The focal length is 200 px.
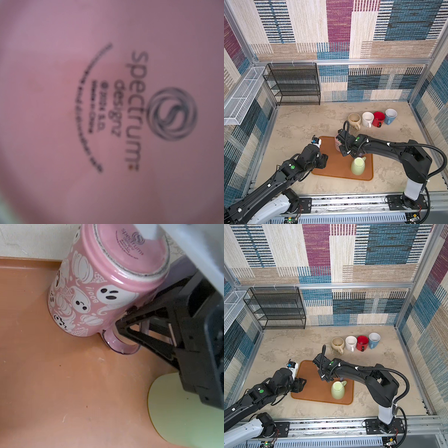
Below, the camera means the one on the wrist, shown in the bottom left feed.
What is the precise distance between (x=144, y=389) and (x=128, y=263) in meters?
0.171

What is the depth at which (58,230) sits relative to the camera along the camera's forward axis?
29.2 centimetres

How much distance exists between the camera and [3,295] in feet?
0.708

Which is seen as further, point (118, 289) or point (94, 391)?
point (94, 391)

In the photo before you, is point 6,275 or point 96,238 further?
point 6,275

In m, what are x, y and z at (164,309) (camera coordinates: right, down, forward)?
(0.037, -0.019, 0.169)

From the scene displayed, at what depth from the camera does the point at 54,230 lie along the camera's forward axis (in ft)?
0.943

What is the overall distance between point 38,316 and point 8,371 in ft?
0.240

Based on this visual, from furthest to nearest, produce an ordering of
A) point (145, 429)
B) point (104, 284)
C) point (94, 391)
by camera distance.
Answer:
point (145, 429) > point (94, 391) > point (104, 284)

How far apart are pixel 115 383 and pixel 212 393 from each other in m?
0.130

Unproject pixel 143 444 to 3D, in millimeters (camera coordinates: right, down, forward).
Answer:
(34, 122, 260)

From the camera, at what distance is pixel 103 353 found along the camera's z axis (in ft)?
0.874

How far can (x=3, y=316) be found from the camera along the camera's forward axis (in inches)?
8.22

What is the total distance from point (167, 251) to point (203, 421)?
15.5 cm

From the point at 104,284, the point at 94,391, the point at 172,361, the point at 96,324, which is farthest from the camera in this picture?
the point at 94,391

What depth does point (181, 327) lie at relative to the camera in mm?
136

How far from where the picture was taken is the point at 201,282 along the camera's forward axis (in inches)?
6.33

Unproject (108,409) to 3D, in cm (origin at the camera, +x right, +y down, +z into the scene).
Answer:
(-0.6, 8.3, 24.8)

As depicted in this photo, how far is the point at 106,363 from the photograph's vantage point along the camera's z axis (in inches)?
10.40

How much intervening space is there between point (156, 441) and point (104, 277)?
0.206m

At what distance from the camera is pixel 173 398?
25.3 centimetres

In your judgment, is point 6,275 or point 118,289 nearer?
point 118,289

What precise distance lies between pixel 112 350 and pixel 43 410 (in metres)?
0.116
